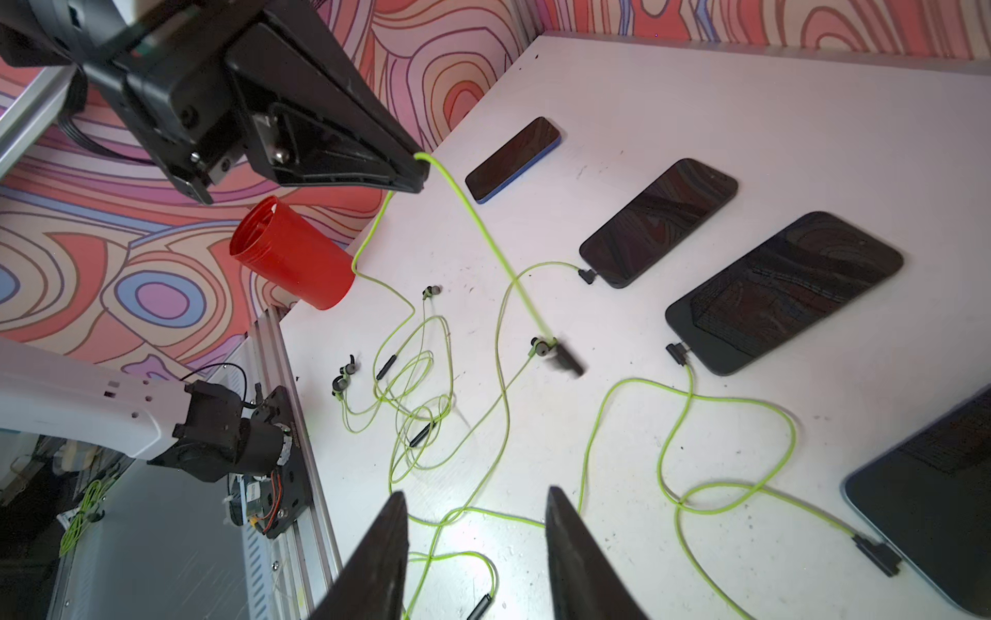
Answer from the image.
depth of the plug located at (566, 357) = 0.354 meters
lateral move to align with the plug located at (566, 357) = Right by 0.087 meters
